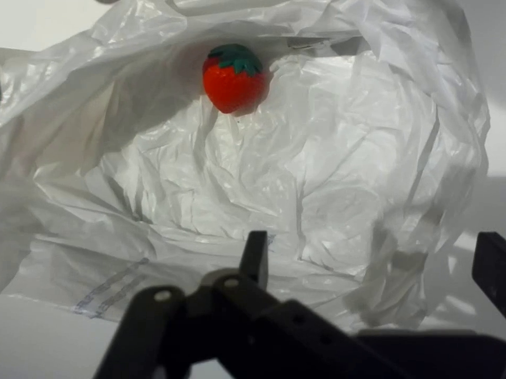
The red strawberry at (233,85) measures 1.7 inches across.
The range from the camera to the red strawberry at (233,85) is 10.6 inches.
